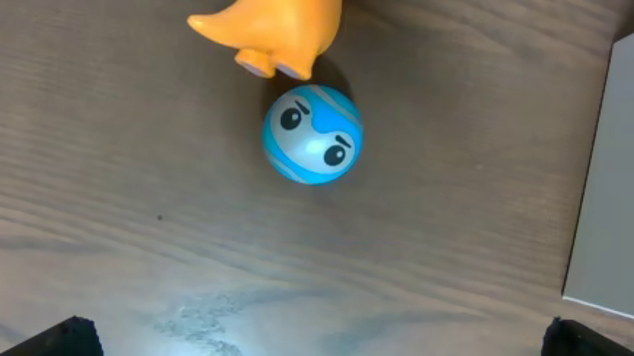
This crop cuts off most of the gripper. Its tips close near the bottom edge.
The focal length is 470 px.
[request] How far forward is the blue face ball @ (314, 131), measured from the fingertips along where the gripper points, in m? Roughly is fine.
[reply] 0.17 metres
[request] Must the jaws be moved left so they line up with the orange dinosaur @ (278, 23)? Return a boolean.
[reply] true
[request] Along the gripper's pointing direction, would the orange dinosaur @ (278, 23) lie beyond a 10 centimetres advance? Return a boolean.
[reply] true
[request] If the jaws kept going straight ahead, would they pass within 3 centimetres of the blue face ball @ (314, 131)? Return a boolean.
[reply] true
